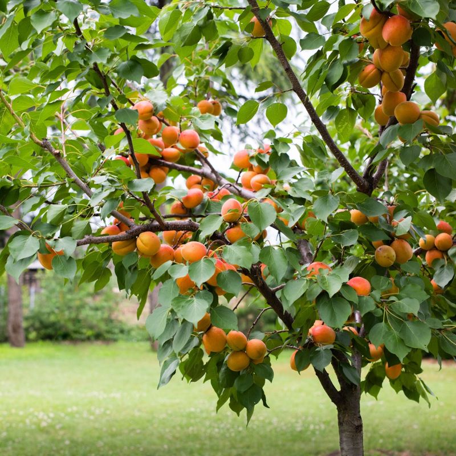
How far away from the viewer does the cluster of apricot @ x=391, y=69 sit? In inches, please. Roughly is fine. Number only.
56
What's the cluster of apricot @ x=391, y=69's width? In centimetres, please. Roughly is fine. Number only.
9
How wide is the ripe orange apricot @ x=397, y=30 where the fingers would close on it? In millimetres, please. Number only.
48
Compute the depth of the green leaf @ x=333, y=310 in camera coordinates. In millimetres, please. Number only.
1438
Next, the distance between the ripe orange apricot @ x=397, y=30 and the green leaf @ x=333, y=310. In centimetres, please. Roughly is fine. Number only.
49
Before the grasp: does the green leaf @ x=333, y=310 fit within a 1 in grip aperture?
no
